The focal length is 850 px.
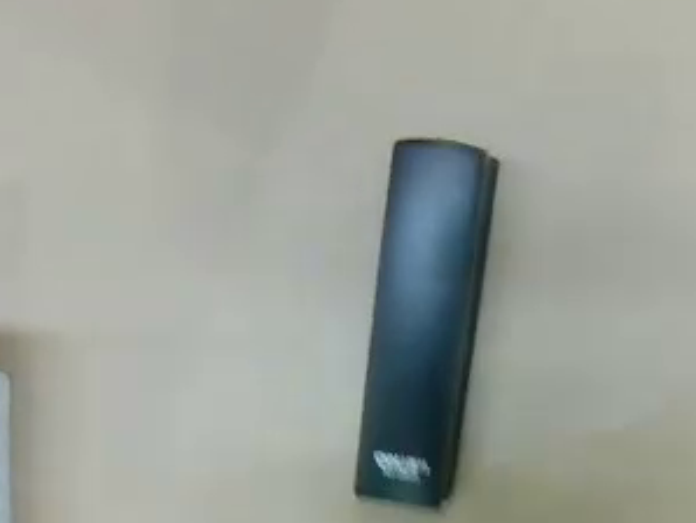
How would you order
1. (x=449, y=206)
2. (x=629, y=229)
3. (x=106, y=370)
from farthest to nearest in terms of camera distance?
(x=106, y=370), (x=629, y=229), (x=449, y=206)

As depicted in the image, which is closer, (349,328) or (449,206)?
(449,206)

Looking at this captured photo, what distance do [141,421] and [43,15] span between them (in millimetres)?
175

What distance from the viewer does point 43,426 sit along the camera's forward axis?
0.315m

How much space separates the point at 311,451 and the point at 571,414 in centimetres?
9.2

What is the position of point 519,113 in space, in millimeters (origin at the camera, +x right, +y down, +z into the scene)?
(61, -54, 298)

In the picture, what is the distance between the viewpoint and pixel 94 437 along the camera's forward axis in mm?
310

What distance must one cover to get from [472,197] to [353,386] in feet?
0.286

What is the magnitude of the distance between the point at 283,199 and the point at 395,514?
0.120 meters

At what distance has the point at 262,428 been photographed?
30.0 cm

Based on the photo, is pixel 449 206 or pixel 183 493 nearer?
pixel 449 206

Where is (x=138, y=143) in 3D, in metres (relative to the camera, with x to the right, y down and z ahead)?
(-0.080, -0.047, 0.321)

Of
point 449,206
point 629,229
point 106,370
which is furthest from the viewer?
point 106,370

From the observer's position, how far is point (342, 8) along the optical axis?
31.3 centimetres

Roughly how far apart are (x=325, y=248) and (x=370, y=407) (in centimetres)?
7.1

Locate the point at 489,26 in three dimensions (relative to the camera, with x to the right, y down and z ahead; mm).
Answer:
(51, -87, 303)

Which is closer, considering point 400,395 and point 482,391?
point 400,395

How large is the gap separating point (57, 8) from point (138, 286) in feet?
0.416

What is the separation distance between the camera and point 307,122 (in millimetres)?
310

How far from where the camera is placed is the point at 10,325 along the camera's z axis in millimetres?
321

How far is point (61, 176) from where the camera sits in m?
0.325

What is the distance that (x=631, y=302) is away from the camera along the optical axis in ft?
0.930

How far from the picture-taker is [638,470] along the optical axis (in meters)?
0.276
